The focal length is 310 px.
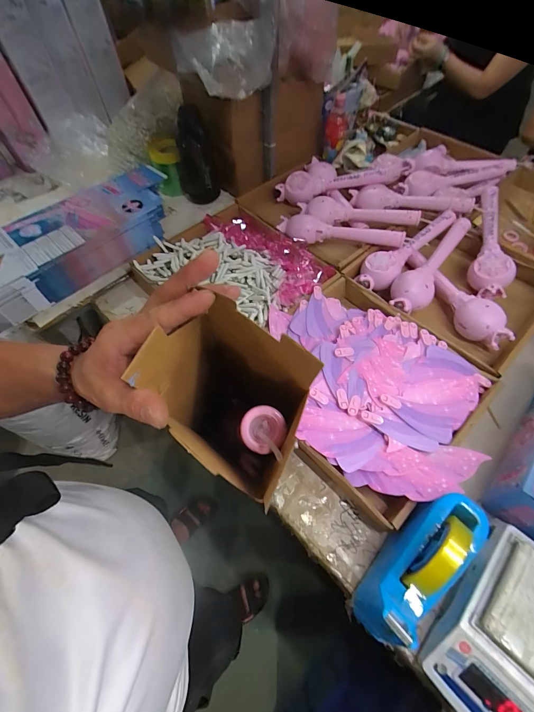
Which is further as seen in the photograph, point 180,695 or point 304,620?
point 304,620

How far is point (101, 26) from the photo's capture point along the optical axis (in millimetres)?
1022

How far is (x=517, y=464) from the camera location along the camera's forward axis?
1.584ft

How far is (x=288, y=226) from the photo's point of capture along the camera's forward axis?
80.8cm

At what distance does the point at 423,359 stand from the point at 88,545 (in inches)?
22.51

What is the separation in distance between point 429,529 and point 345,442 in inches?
6.17

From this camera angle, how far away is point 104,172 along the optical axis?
101.9 centimetres

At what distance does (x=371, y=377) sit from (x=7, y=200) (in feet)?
4.05

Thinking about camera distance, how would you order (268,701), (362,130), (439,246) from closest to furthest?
(439,246) → (268,701) → (362,130)

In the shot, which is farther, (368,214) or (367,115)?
(367,115)

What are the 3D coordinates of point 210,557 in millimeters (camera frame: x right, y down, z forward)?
(-187, 664, 1015)

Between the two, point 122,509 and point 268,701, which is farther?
point 268,701

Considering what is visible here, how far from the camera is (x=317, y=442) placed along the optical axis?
1.640 ft

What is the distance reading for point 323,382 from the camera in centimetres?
55.8

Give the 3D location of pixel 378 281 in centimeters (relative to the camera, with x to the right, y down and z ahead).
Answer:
(26.0, -17.4, 71.4)

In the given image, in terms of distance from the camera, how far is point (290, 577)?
3.170ft

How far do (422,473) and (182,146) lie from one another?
3.169 feet

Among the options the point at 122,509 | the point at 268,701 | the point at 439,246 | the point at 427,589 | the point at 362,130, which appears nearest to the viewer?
the point at 122,509

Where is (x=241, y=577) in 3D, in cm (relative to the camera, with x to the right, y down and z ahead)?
(-8.3, 72.0, 99.9)

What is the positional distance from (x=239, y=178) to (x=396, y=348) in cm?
75.9

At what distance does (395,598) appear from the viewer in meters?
0.38

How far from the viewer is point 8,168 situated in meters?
1.10

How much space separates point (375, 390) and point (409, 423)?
7.6 cm
